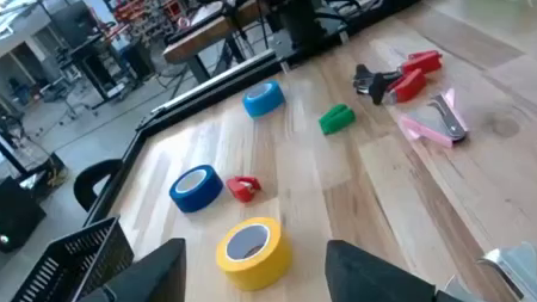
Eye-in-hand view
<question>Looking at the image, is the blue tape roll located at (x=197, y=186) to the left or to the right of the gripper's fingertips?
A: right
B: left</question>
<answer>B: left</answer>
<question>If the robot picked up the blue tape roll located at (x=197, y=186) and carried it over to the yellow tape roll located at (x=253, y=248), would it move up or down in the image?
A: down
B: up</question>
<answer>A: down</answer>
